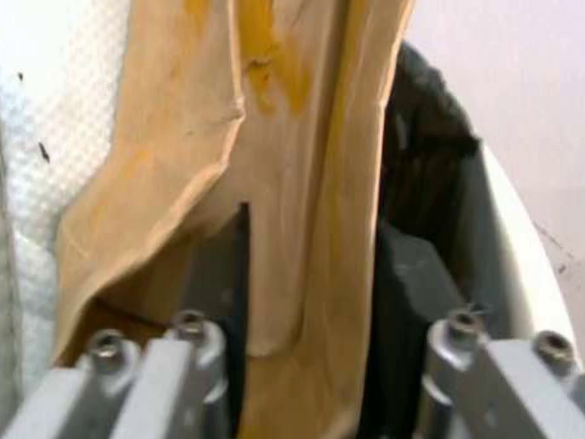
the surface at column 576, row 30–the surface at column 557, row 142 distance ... 11.1 cm.
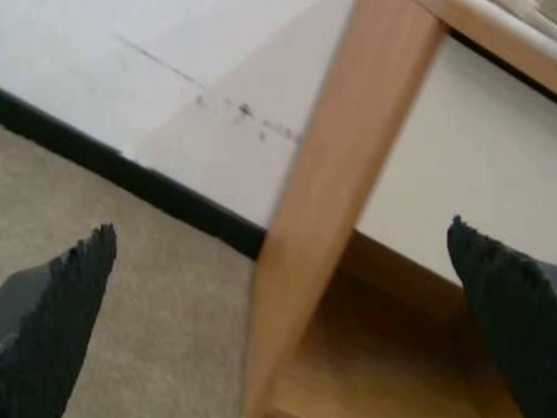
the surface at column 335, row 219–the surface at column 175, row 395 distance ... 28.6 cm.
